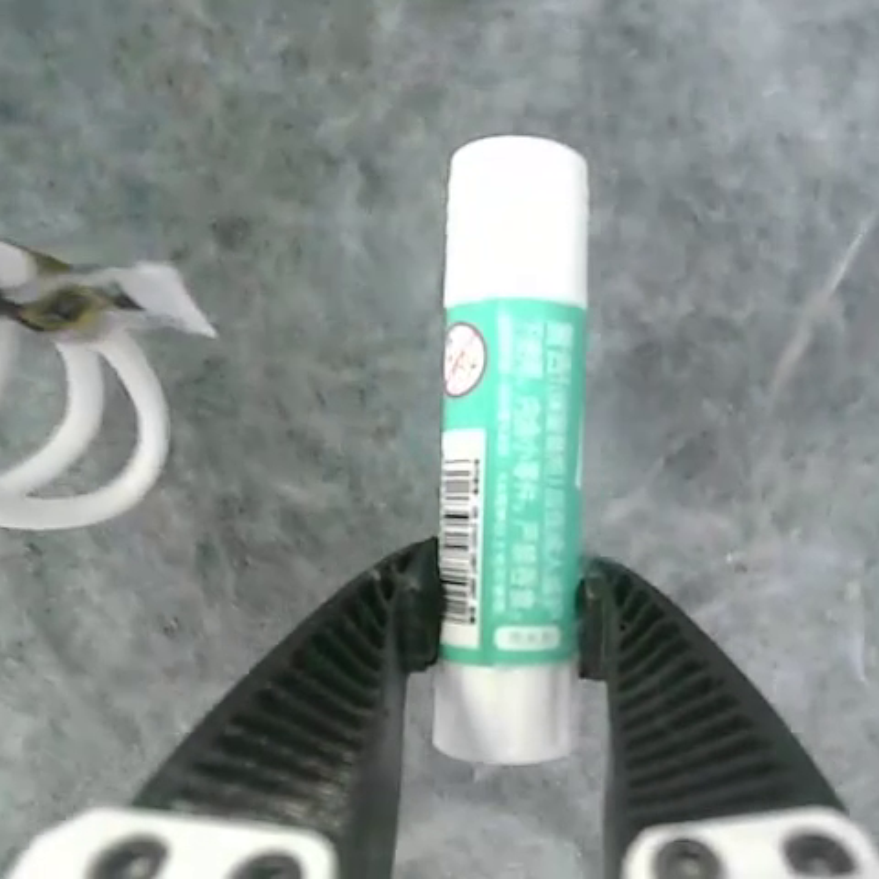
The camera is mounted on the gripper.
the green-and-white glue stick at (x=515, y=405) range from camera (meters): 0.122
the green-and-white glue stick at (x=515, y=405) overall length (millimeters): 93
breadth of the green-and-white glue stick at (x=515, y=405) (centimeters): 2.2
